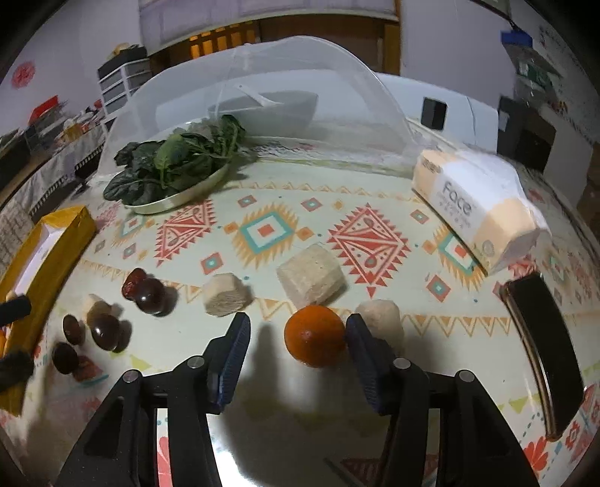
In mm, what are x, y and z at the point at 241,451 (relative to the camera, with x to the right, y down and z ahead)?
(-30, 107, 91)

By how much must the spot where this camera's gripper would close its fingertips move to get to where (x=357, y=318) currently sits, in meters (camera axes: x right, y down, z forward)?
(0.030, -0.006, -0.019)

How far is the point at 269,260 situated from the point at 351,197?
0.384 feet

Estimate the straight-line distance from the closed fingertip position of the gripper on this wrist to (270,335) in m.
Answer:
0.025

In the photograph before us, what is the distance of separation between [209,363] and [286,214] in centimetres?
16.9

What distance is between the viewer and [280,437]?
3.85 inches

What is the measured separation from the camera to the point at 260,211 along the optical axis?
227 mm

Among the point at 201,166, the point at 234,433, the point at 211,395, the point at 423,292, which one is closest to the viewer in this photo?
the point at 211,395

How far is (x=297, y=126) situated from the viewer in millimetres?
285

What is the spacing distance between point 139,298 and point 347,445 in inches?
6.59

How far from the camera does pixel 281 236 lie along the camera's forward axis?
0.201 m

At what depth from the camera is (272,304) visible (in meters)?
0.157

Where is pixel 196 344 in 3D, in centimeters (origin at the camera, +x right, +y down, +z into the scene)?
(-6.7, 5.8, 13.7)

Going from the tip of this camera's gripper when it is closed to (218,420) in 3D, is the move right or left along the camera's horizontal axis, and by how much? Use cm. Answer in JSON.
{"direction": "left", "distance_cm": 4.6}

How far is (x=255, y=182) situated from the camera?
0.883 feet

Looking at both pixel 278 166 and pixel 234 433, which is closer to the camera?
pixel 234 433

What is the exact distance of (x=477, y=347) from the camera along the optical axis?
0.384 ft

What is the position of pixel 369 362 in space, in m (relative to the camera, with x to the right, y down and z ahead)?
(0.029, 0.040, 0.080)

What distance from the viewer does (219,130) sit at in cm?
25.0

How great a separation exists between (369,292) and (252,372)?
0.318 feet

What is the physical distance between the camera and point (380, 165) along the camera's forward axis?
26.0 cm

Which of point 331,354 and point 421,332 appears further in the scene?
point 421,332

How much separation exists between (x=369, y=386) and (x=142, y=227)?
27.8 cm

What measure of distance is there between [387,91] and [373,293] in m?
0.261

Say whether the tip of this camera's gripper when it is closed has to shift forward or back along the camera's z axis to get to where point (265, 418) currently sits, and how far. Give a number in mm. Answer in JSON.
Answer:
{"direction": "back", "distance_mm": 24}

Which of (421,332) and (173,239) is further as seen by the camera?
(173,239)

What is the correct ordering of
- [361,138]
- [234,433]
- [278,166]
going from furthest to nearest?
[278,166] > [361,138] > [234,433]
